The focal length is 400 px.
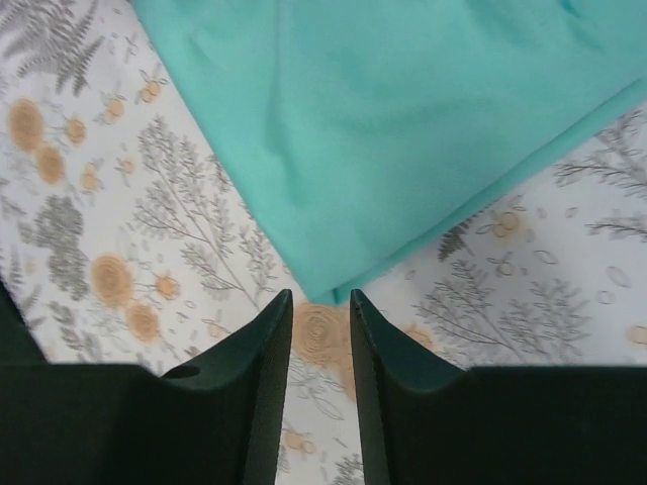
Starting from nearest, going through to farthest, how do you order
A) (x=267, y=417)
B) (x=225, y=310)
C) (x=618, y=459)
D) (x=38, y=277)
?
(x=618, y=459) → (x=267, y=417) → (x=225, y=310) → (x=38, y=277)

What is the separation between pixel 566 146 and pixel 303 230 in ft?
0.450

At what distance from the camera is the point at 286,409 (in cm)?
25.8

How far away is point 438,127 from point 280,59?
0.320 feet

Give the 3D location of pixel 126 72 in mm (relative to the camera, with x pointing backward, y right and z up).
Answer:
(-272, -137, 121)

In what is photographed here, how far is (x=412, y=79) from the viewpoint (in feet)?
0.640

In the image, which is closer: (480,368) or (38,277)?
(480,368)

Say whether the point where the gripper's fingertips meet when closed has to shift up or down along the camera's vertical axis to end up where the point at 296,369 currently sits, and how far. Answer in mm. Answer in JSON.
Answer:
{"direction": "down", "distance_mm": 58}

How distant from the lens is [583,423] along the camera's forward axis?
0.100 ft

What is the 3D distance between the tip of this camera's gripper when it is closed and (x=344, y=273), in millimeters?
72

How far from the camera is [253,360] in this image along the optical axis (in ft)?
0.268

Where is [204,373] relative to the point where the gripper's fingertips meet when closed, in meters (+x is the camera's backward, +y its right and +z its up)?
(0.076, -0.021, -0.004)

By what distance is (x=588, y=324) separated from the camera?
0.625 ft

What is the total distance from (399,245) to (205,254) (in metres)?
0.133

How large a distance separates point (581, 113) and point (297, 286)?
0.554ft

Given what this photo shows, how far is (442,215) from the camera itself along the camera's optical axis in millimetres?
196

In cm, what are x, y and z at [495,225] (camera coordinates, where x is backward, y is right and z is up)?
(-20.0, 8.7, 1.1)

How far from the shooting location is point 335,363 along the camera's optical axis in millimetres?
241

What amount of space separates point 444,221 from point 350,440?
14.6 centimetres

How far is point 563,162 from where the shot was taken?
0.186 m

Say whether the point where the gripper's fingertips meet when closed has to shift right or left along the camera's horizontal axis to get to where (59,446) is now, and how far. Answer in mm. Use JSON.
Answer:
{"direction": "left", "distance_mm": 19}

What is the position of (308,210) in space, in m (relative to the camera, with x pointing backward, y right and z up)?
(-0.226, -0.009, 0.021)

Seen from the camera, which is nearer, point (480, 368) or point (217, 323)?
point (480, 368)

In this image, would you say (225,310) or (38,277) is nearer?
(225,310)

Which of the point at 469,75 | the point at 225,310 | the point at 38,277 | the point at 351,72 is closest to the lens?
the point at 469,75

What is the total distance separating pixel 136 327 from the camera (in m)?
0.296
